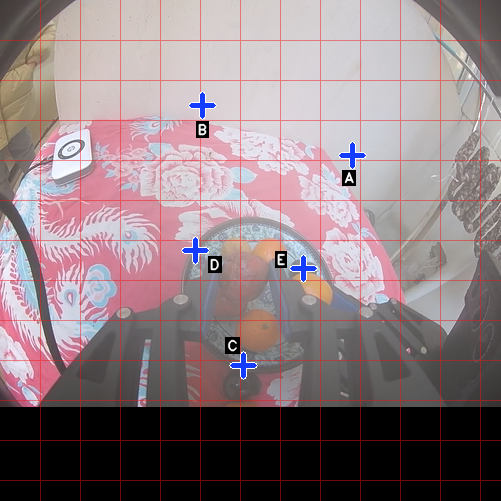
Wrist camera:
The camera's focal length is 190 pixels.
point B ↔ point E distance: 27.6 cm
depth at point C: 10.9 cm
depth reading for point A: 44.8 cm
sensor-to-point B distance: 27.1 cm
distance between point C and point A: 53.3 cm
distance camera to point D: 15.3 cm
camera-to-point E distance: 16.8 cm
